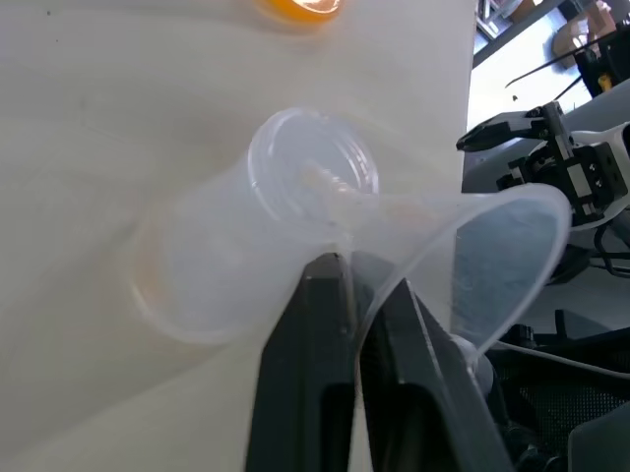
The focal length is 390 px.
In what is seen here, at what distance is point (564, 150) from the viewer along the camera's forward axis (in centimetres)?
30.8

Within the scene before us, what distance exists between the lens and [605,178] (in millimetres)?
303

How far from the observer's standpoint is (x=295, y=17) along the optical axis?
1.093 ft

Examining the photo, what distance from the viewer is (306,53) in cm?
33.3

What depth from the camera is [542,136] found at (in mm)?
315

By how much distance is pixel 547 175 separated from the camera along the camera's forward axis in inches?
12.69

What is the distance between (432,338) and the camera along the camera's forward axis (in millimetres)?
65

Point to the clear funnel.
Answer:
[472, 266]

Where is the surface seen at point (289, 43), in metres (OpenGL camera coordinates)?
(-0.020, 0.165, -0.326)

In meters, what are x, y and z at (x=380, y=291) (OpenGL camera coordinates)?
(0.012, -0.010, -0.072)

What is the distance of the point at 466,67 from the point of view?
487 mm
